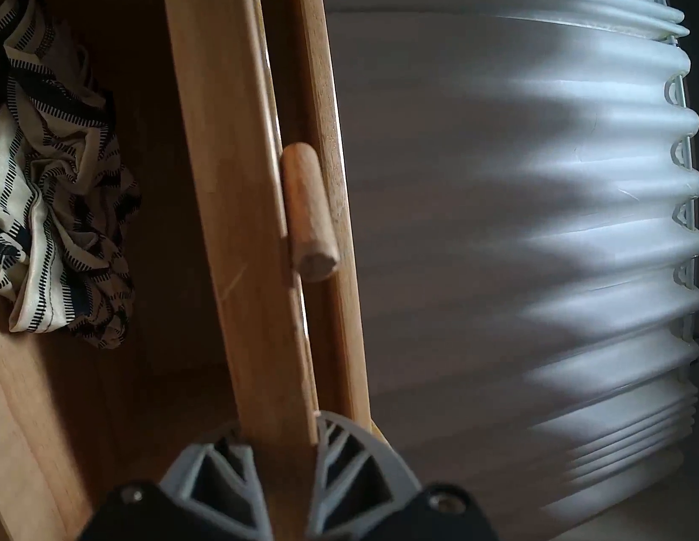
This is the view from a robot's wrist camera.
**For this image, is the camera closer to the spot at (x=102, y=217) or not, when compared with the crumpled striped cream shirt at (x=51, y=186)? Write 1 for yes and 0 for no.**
0

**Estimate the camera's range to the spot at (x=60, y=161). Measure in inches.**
Approximately 8.9 inches

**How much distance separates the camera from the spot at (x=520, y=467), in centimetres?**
Approximately 143.3 centimetres

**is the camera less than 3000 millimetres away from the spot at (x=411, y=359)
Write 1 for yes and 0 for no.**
1

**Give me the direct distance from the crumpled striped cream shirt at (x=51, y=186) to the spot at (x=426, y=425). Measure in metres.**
Approximately 1.262 metres

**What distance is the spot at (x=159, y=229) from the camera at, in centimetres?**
Approximately 45.8 centimetres

